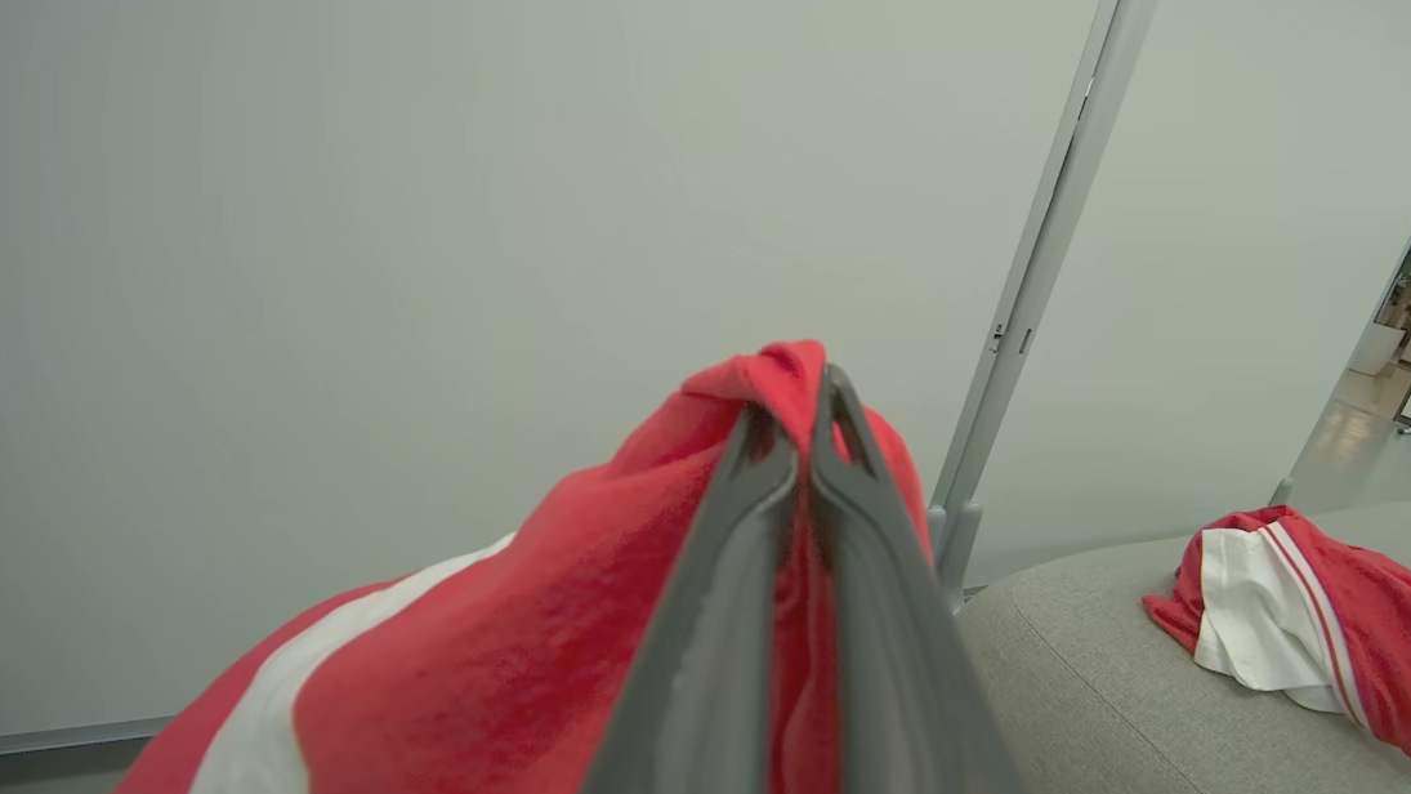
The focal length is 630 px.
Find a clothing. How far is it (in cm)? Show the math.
Location: (1300, 612)
Edges: (1296, 701), (1371, 551)
Size in the image = √((1371 - 1296)² + (701 - 551)²) = 168 px
Physical size ≈ 12.1 cm
Depth = focal length · physical size / size in the image = 630 · 12.1 / 168 = 45.4 cm
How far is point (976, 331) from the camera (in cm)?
75.7
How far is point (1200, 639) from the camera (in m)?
0.464
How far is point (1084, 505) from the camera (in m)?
1.001
